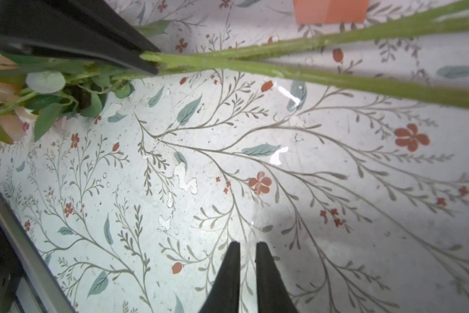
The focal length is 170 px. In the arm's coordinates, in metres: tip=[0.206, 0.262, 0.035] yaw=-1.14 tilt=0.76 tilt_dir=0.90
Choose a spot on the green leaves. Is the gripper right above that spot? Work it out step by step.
Green leaves: pixel (93, 104)
Spot straight below the gripper: (263, 242)
Error right in the picture: about -0.190 m
Error up in the picture: about 0.117 m
Picture right, in the arm's axes = (cos(yaw), sin(yaw)) = (cos(-1.14), sin(-1.14)) = (0.418, -0.909)
Picture up, in the arm's axes = (-sin(yaw), cos(yaw)) = (0.909, 0.418)
Move = error right * picture right + error up * picture up = -0.190 * (0.418, -0.909) + 0.117 * (0.909, 0.418) = (0.027, 0.222) m
Target = tip + move = (0.206, 0.262) + (0.027, 0.222) = (0.233, 0.484) m
Distance to move = sqrt(0.027^2 + 0.222^2) = 0.224 m
Lined up (within 0.02 m)? 0.224 >= 0.02, so no
